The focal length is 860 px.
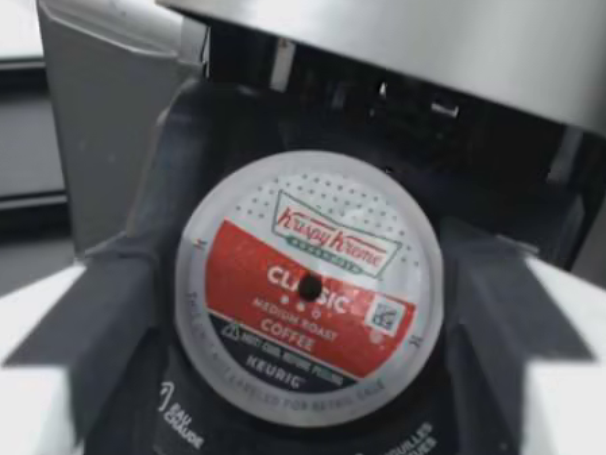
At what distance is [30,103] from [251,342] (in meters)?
0.606

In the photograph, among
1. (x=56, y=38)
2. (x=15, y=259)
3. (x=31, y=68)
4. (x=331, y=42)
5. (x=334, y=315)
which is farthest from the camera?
(x=31, y=68)

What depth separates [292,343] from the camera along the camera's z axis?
0.123 metres

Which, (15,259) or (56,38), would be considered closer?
(56,38)

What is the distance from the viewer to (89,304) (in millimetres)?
89

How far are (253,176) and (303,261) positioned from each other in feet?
0.046

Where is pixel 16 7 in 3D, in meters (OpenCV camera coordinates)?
(-0.264, -0.203, 0.796)

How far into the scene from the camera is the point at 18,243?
56.9 centimetres

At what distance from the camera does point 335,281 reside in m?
0.121

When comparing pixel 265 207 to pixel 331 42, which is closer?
pixel 265 207

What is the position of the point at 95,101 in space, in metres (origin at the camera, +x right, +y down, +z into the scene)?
(-0.064, -0.039, 0.266)

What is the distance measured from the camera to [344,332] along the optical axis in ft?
0.399

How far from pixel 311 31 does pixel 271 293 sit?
0.154 ft

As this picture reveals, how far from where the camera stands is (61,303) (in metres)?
0.088

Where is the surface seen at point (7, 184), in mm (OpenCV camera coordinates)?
(-206, -30, 599)

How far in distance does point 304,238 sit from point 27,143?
1.845 feet

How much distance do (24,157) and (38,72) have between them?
0.331 ft

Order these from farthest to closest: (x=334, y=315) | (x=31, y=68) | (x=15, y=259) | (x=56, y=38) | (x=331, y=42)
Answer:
1. (x=31, y=68)
2. (x=15, y=259)
3. (x=56, y=38)
4. (x=331, y=42)
5. (x=334, y=315)

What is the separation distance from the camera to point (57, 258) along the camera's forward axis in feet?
1.849

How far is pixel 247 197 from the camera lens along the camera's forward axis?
12.2cm

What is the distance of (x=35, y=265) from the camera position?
55.6 cm

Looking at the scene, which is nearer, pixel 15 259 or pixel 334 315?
pixel 334 315
